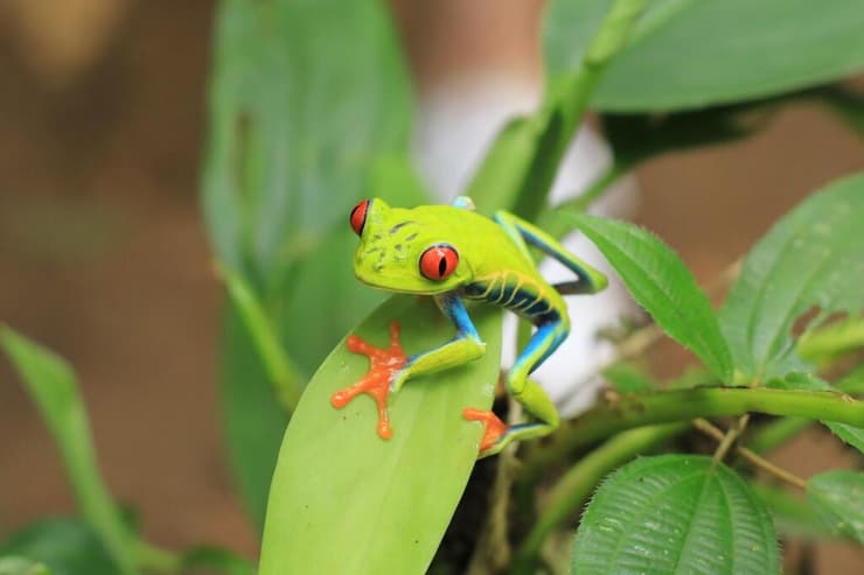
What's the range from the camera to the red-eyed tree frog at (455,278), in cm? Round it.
Roughly 23 centimetres

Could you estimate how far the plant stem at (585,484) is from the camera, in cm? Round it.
Roughly 25 centimetres

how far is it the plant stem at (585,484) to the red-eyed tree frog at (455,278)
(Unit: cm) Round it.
Roughly 5 centimetres

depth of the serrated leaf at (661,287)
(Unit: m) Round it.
Roughly 0.22 metres

